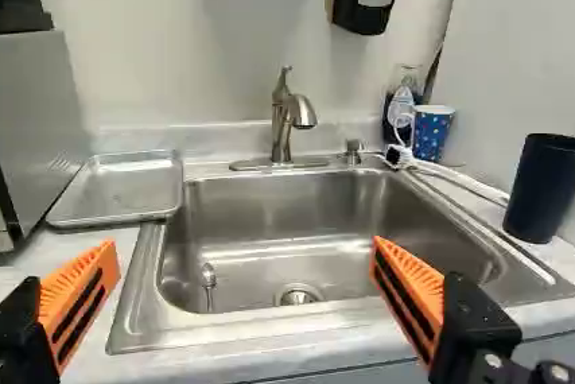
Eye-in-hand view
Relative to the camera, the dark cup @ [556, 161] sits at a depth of 0.468 meters.
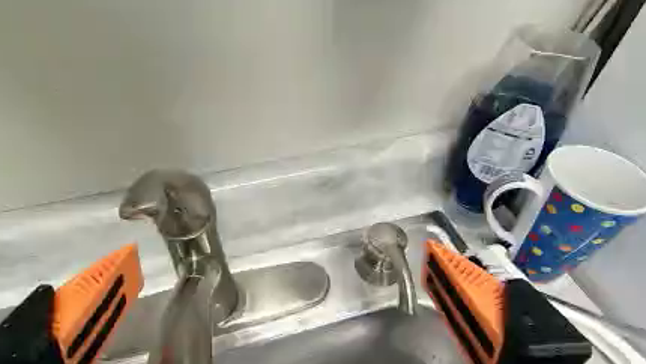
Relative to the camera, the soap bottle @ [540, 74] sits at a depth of 0.321 meters.
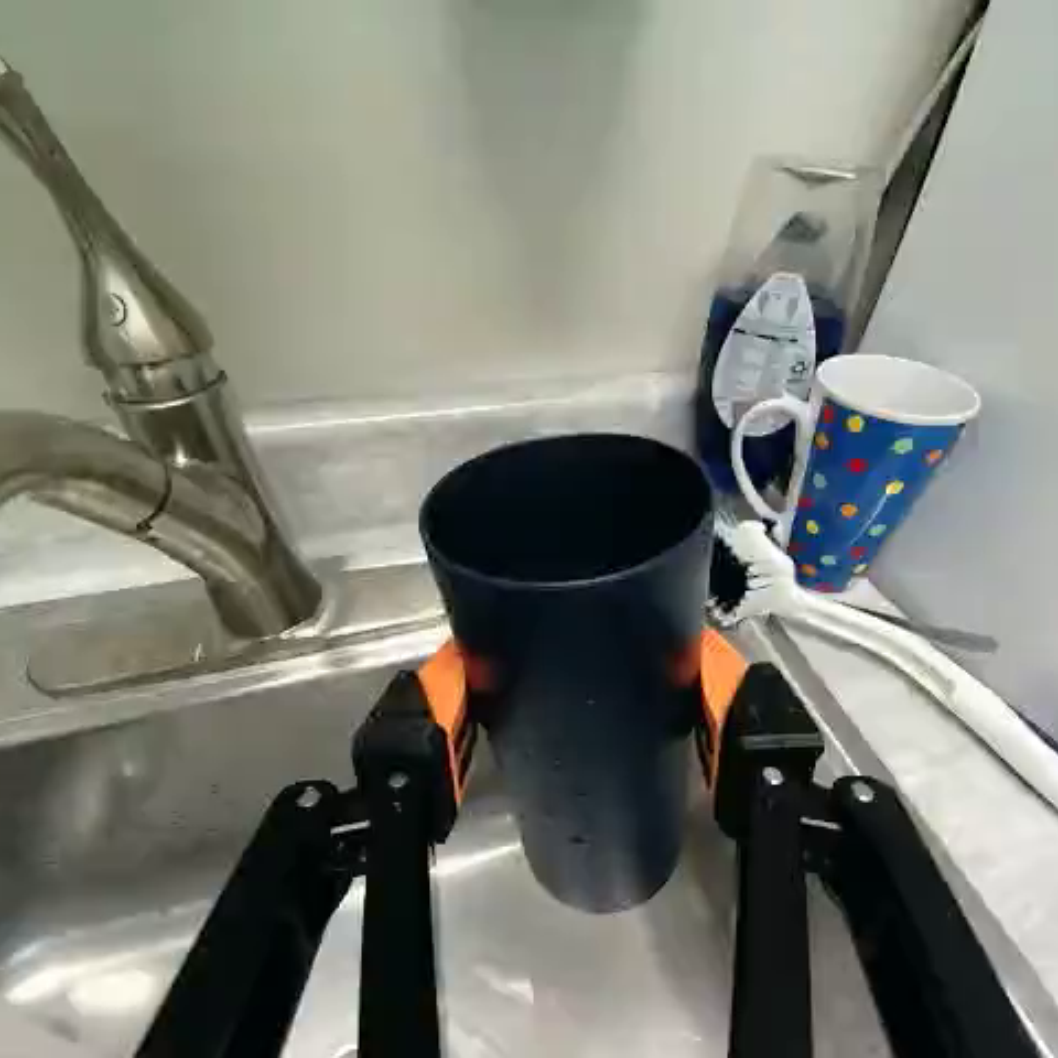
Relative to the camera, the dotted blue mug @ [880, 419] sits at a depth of 0.280 meters.
